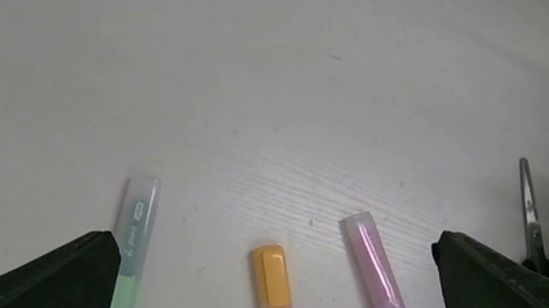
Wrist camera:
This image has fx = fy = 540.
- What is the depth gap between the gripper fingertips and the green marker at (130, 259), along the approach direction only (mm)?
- approximately 109 mm
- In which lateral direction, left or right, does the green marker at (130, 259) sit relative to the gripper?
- left
